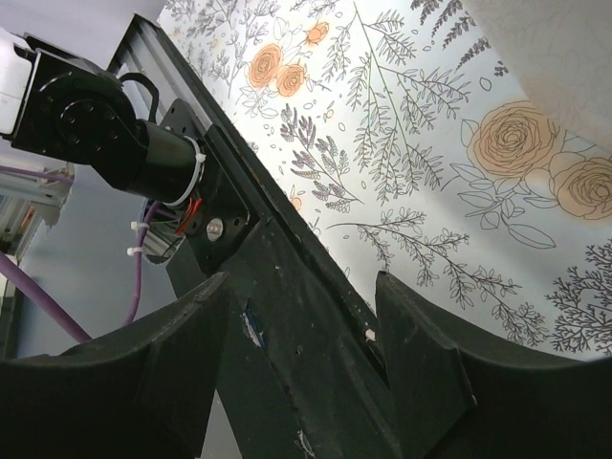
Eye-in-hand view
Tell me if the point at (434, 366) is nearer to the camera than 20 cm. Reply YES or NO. YES
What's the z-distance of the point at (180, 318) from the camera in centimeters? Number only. 9.5
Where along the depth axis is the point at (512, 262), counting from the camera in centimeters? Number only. 17.2
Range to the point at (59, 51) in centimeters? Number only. 25.5
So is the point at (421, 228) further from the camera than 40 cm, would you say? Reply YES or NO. NO
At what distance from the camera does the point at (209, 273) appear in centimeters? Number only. 30.8
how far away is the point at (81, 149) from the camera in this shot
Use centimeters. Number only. 25.2
